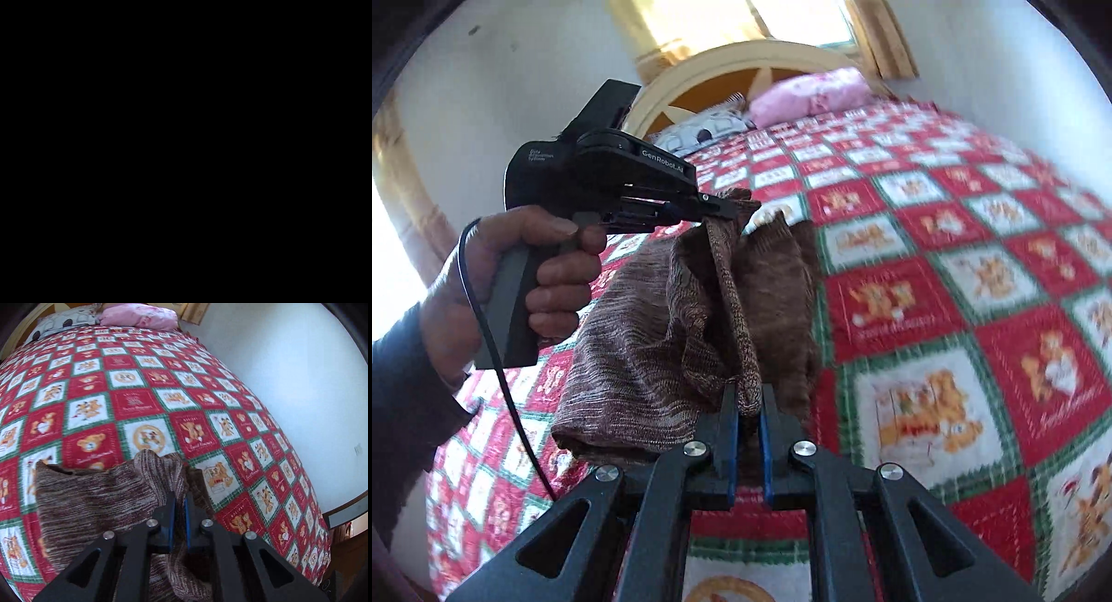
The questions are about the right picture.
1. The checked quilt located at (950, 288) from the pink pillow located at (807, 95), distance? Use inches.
Roughly 45.8 inches in a straight line.
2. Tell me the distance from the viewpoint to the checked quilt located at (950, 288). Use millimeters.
Estimated at 166 millimeters.
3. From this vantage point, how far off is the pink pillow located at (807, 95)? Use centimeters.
Close to 89.1 centimeters.
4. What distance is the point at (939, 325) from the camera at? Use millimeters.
About 148 millimeters.
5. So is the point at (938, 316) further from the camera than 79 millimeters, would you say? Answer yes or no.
Yes.
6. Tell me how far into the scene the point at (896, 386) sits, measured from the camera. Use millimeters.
It's roughly 133 millimeters from the lens.
